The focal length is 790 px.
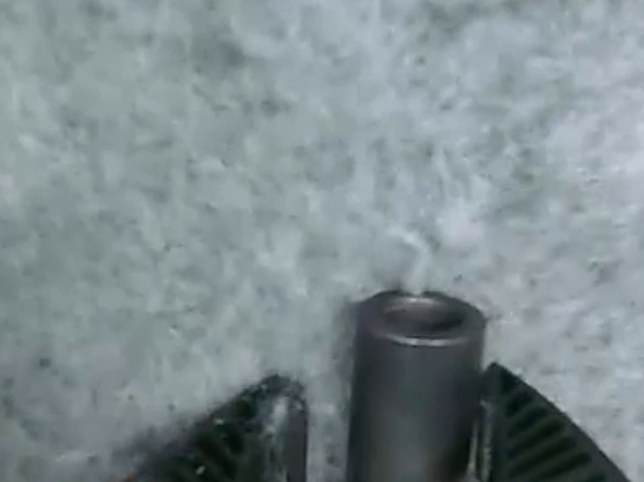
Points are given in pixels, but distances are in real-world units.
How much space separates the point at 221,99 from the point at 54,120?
0.025 meters

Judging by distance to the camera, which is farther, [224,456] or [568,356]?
[568,356]

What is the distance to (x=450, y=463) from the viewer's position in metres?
0.126

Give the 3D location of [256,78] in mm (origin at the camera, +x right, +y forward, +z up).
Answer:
(-10, 123, 25)

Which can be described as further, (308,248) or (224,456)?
(308,248)

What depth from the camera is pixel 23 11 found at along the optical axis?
11.9cm

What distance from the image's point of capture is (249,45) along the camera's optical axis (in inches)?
4.78

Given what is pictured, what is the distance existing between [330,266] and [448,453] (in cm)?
3.6

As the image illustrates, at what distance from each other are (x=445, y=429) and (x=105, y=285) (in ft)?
0.197

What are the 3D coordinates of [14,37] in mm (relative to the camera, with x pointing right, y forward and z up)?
(-45, 120, 30)

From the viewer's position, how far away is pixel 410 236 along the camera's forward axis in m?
0.130

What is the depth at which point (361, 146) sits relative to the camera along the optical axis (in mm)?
126

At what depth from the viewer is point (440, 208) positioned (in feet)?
0.423

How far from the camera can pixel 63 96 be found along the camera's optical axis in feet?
0.402

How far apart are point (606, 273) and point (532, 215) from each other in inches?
0.67

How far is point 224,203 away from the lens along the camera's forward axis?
12.8cm

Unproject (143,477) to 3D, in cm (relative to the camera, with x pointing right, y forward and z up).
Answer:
(-2.3, 10.2, -3.1)

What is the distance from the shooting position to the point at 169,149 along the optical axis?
12.5 centimetres

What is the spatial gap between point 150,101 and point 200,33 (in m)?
0.013

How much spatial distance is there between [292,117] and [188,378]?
0.159 ft
